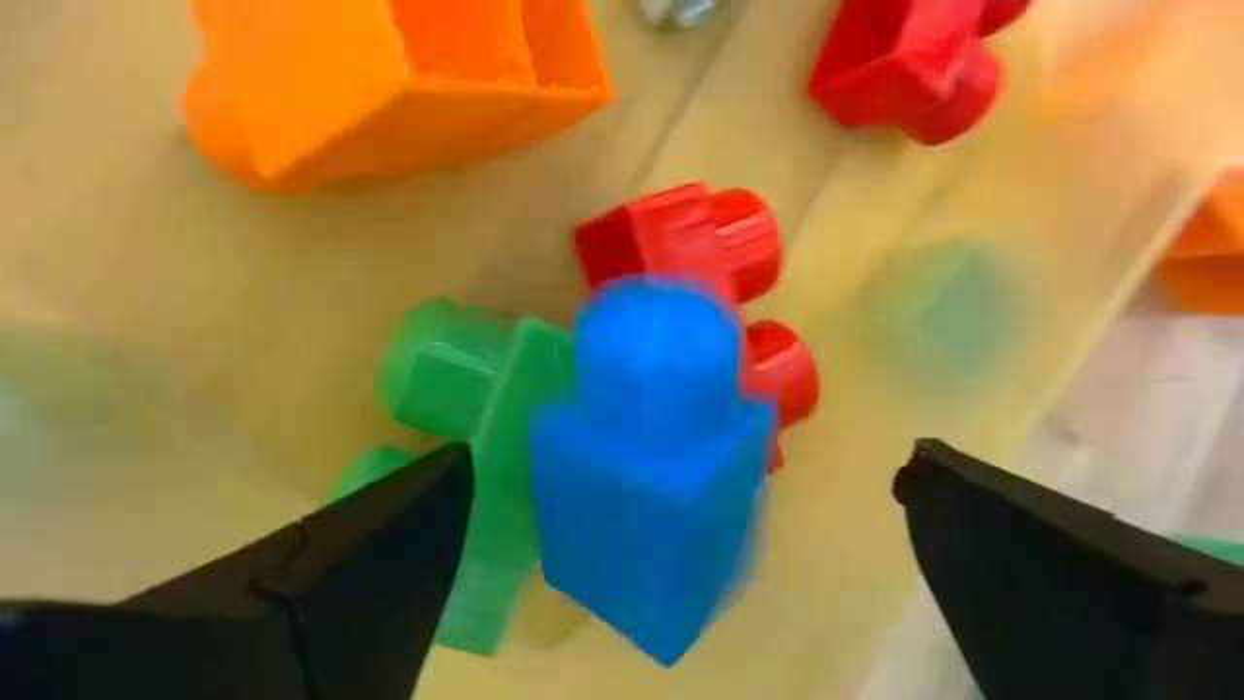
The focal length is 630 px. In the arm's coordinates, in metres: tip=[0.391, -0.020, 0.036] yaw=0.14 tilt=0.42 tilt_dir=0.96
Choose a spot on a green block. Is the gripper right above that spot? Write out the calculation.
Green block: pixel (477, 366)
Going straight down, the gripper lands at: (685, 466)
Offset right in the image ~ -0.034 m
Offset up in the image ~ 0.017 m
Image right, in the arm's axes = (cos(yaw), sin(yaw)) = (cos(0.14), sin(0.14)) = (0.990, 0.140)
Image up, in the arm's axes = (-sin(yaw), cos(yaw)) = (-0.140, 0.990)
Move = offset right * image right + offset up * image up = -0.034 * (0.990, 0.140) + 0.017 * (-0.140, 0.990) = (-0.036, 0.012) m
Target = tip + move = (0.391, -0.020) + (-0.036, 0.012) = (0.355, -0.008) m
Distance to move = sqrt((-0.036)**2 + 0.012**2) = 0.038 m
Lined up (within 0.02 m)? 0.038 >= 0.02, so no
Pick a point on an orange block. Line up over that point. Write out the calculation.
Orange block: pixel (346, 88)
Going straight down, the gripper lands at: (685, 466)
Offset right in the image ~ -0.053 m
Offset up in the image ~ 0.059 m
Image right, in the arm's axes = (cos(yaw), sin(yaw)) = (cos(0.14), sin(0.14)) = (0.990, 0.140)
Image up, in the arm's axes = (-sin(yaw), cos(yaw)) = (-0.140, 0.990)
Move = offset right * image right + offset up * image up = -0.053 * (0.990, 0.140) + 0.059 * (-0.140, 0.990) = (-0.061, 0.051) m
Target = tip + move = (0.391, -0.020) + (-0.061, 0.051) = (0.330, 0.031) m
Distance to move = sqrt((-0.061)**2 + 0.051**2) = 0.080 m
Lined up already (within 0.02 m)? 0.080 >= 0.02, so no
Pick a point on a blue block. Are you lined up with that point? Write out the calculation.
Blue block: pixel (650, 448)
Going straight down, the gripper lands at: (685, 466)
Offset right in the image ~ -0.010 m
Offset up in the image ~ 0.005 m
Image right, in the arm's axes = (cos(yaw), sin(yaw)) = (cos(0.14), sin(0.14)) = (0.990, 0.140)
Image up, in the arm's axes = (-sin(yaw), cos(yaw)) = (-0.140, 0.990)
Move = offset right * image right + offset up * image up = -0.010 * (0.990, 0.140) + 0.005 * (-0.140, 0.990) = (-0.011, 0.004) m
Target = tip + move = (0.391, -0.020) + (-0.011, 0.004) = (0.380, -0.016) m
Distance to move = sqrt((-0.011)**2 + 0.004**2) = 0.012 m
Lined up (within 0.02 m)? 0.012 < 0.02, so yes
